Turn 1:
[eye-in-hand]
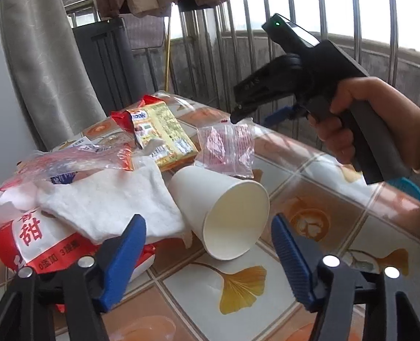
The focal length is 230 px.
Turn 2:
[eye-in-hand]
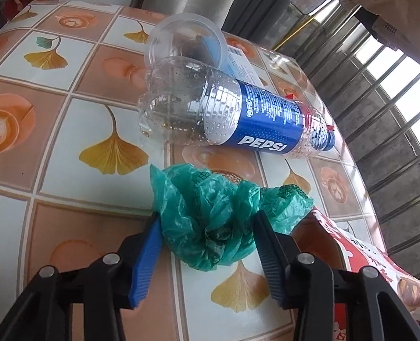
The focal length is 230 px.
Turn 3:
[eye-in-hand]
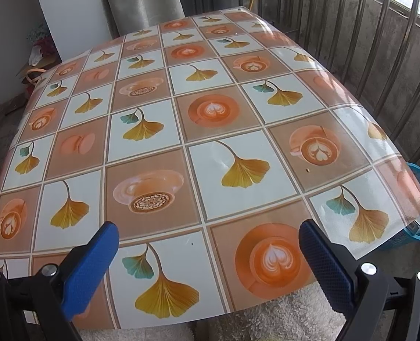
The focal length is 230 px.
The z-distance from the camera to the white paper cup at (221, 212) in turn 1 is 165 millimetres.
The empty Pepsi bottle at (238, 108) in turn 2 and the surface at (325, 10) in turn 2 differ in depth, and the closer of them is the empty Pepsi bottle at (238, 108) in turn 2.
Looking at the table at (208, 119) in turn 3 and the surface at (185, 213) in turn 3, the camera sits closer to the surface at (185, 213) in turn 3.
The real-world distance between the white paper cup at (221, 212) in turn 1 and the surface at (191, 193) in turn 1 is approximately 33 millimetres.
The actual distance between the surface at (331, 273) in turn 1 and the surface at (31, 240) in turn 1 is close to 201 millimetres.
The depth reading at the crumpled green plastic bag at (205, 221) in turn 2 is 115 millimetres.
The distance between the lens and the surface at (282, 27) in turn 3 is 1393 millimetres.
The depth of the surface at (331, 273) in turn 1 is 65 millimetres.
